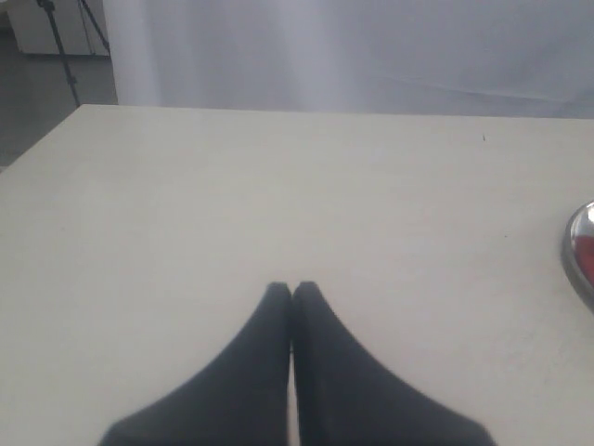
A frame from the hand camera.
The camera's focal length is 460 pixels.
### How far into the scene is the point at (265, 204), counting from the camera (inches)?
About 18.5 in from the camera.

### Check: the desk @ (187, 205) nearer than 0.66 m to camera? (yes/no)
Yes

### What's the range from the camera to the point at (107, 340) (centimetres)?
Estimated at 33.2 cm.

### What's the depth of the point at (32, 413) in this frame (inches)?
The camera is 11.3 in from the point at (32, 413).

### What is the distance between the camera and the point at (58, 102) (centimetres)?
Roughly 273.3 cm from the viewpoint.

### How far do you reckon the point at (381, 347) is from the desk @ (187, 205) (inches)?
Around 9.7 in.

